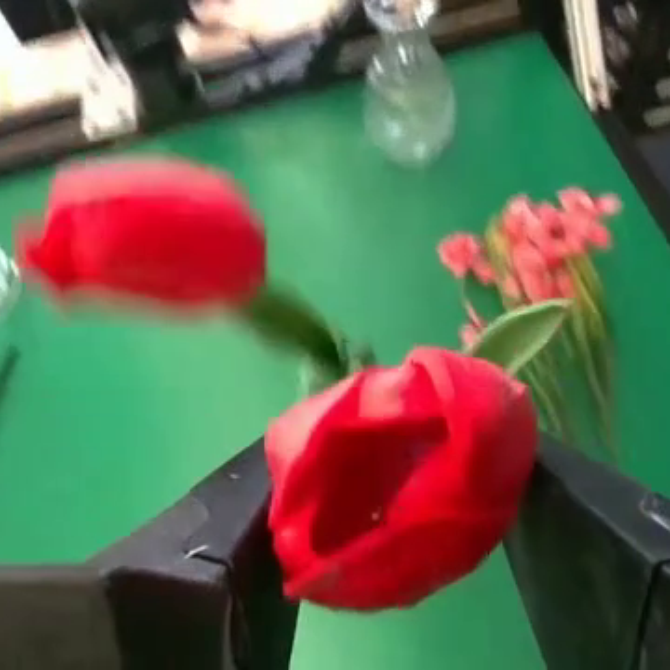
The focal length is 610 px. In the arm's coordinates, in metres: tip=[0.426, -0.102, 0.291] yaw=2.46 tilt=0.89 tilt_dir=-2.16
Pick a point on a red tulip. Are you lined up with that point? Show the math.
Red tulip: at (399, 473)
Where the gripper would land if lowered straight down: (422, 620)
Error right in the picture ≈ 0.000 m
Error up in the picture ≈ -0.016 m (measured parallel to the ground, though from here the point appears above the landing spot)
Picture right, in the arm's axes = (cos(yaw), sin(yaw)) = (cos(2.46), sin(2.46)) = (-0.777, 0.630)
Picture up, in the arm's axes = (-sin(yaw), cos(yaw)) = (-0.630, -0.777)
Move = error right × picture right + error up × picture up = 0.000 × (-0.777, 0.630) + (-0.016) × (-0.630, -0.777) = (0.010, 0.012) m
New position = tip + move = (0.426, -0.102) + (0.010, 0.012) = (0.436, -0.090) m
Distance to move = √(0.010² + 0.012²) = 0.016 m
Lined up (within 0.02 m)? 0.016 < 0.02, so yes
